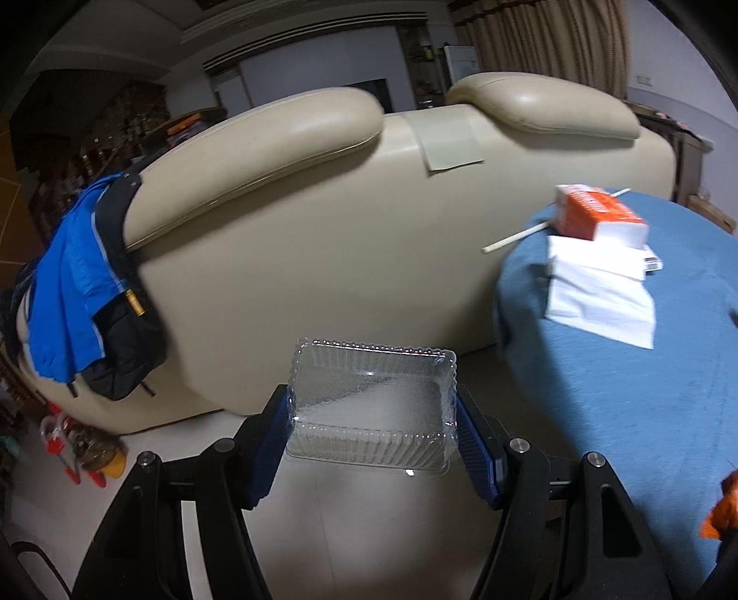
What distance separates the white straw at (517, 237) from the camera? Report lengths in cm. It's about 34.1 centimeters away.
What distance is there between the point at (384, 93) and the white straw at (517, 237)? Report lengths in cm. About 407.4 centimeters, straight-line.
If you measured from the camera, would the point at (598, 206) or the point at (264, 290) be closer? The point at (598, 206) is closer to the camera.
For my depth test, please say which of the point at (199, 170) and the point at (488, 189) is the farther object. Farther: the point at (488, 189)
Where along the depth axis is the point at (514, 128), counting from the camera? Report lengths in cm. Its depth is about 36.2 centimeters.
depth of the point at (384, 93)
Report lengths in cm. Close to 306.2 centimeters.
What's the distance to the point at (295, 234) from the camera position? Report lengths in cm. That's 41.9 centimeters.
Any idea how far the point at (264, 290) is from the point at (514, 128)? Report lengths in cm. Somewhere around 52.7 centimeters.
